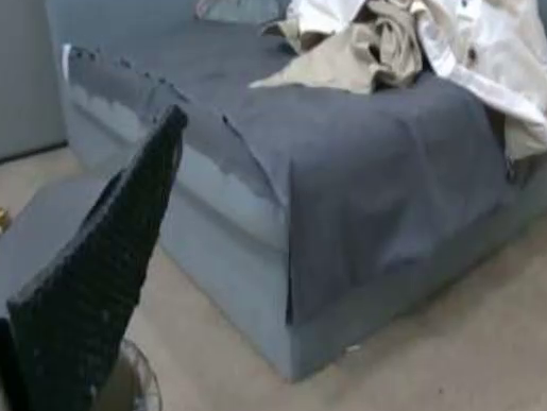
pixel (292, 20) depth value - 44.2 in
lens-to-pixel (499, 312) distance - 32.9 in
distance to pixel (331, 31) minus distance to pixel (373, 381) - 12.0 in
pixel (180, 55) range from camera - 47.5 in
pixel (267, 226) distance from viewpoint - 27.3 in
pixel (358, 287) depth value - 30.9 in
